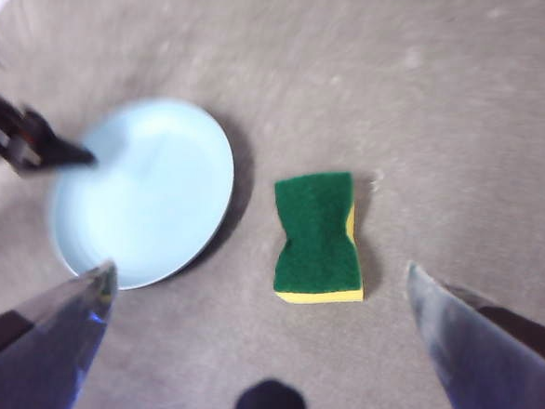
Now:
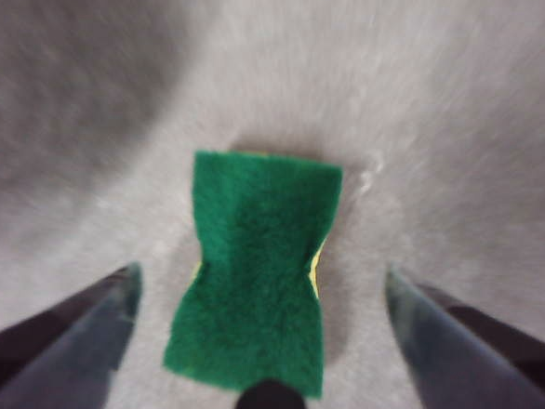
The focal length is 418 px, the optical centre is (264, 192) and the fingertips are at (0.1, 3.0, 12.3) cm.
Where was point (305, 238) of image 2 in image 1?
[338, 212]
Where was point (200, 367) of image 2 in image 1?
[293, 283]
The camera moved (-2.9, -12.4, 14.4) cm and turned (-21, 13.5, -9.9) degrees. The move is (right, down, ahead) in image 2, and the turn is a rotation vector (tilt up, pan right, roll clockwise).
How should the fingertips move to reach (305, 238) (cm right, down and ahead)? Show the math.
Match in image 1: (338, 212)
Lens distortion: small
Without the rotation = (338, 212) rotated by (21, -13.5, 9.9) degrees = (248, 59)
Shift in y = 59 - 238 = -179 px
Pixels from centre = 59 - 192 = -133 px
Depth = (focal length × move down - pixels from centre × move ahead) / shift = (418 × (-12.4) - (-133) × 14.4) / (-179) = (-5183.2 - (-1915.2)) / (-179) = -3268 / (-179) = 18.3 cm
Right of the camera = (x - centre x) × depth / focal length = (305 - 264) × 18.3 / 418 = 1.8 cm
Down from the camera = (y - centre y) × depth / focal length = (238 - 192) × 18.3 / 418 = 2.0 cm
From the fingertips = (right, down, depth) - fingertips = (1.8, 2.0, 18.3) - (0.1, 3.0, 12.3) = (1.7, -1.0, 6.0) cm
Between the fingers? no
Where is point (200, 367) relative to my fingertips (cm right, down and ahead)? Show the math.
Match in image 1: (293, 283)
Lens distortion: small
Without the rotation = (293, 283) rotated by (21, -13.5, 9.9) degrees = (191, 123)
Shift in y = 123 - 367 = -244 px
Pixels from centre = 123 - 192 = -69 px
Depth = (focal length × move down - pixels from centre × move ahead) / shift = (418 × (-12.4) - (-69) × 14.4) / (-244) = (-5183.2 - (-993.6)) / (-244) = -4189.6 / (-244) = 17.2 cm
Right of the camera = (x - centre x) × depth / focal length = (200 - 264) × 17.2 / 418 = -2.6 cm
Down from the camera = (y - centre y) × depth / focal length = (367 - 192) × 17.2 / 418 = 7.2 cm
From the fingertips = (right, down, depth) - fingertips = (-2.6, 7.2, 17.2) - (0.1, 3.0, 12.3) = (-2.7, 4.2, 4.9) cm
Between the fingers? no
